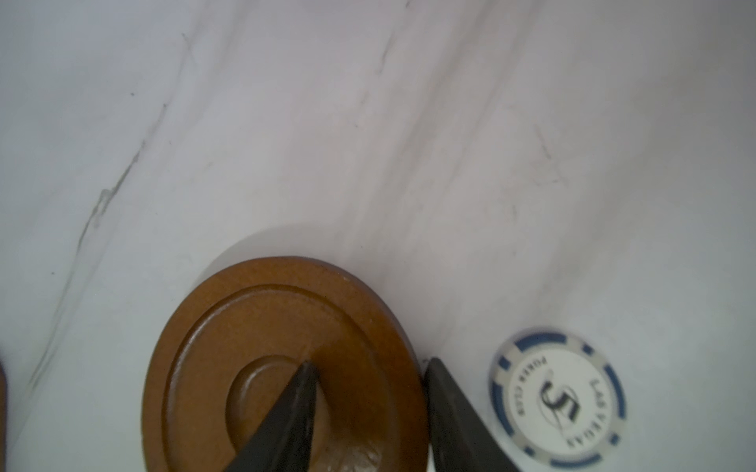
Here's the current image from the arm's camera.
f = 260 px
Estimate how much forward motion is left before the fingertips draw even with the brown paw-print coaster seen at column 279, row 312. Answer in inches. Estimated 0.4 in.
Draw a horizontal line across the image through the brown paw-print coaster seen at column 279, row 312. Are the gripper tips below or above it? The gripper tips appear below the brown paw-print coaster seen at column 279, row 312 in the image.
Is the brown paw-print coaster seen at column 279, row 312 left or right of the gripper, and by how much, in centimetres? From here, 3.0 cm left.
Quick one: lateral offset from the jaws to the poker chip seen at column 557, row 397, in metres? For the poker chip seen at column 557, row 397: 0.065 m right.
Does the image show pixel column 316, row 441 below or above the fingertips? In the image, pixel column 316, row 441 is below the fingertips.
